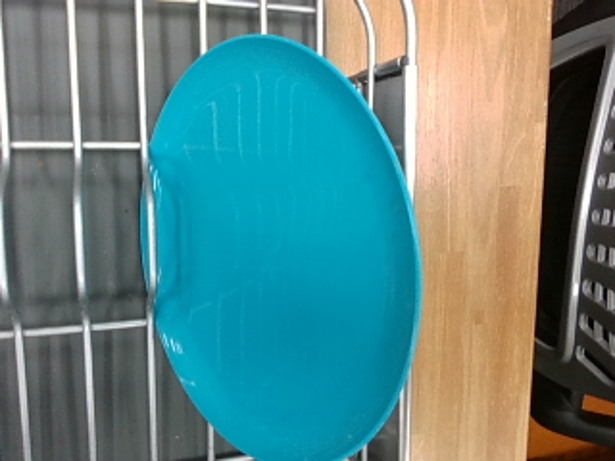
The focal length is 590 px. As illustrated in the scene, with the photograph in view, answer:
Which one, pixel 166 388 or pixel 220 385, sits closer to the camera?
pixel 220 385

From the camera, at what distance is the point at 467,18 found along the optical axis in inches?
15.70

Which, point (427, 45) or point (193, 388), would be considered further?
point (427, 45)

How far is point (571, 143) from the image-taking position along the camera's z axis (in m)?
0.694

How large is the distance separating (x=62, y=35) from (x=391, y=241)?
0.206m

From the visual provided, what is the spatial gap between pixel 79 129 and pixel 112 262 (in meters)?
0.072

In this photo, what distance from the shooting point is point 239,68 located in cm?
24.4

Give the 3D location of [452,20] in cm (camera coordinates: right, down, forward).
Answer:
(9.0, -14.0, 39.6)

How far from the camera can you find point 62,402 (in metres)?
0.311

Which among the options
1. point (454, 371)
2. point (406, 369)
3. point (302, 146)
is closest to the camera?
point (406, 369)

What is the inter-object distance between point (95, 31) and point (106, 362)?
172mm

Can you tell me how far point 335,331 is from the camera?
230mm

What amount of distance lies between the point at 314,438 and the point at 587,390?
1.716 ft

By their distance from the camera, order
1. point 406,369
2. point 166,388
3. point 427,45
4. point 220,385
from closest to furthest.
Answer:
point 406,369 < point 220,385 < point 166,388 < point 427,45

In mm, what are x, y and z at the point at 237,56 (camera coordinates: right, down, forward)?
(-33, -71, 242)

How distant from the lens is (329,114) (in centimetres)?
21.5

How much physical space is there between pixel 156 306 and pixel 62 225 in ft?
0.210

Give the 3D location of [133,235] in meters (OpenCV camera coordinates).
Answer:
(-0.098, 0.003, 0.315)

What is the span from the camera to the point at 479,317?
43.2cm

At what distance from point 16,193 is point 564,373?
61.0 centimetres

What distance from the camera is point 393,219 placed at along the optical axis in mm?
203

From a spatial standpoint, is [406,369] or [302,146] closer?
[406,369]

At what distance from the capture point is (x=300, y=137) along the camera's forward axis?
0.752ft
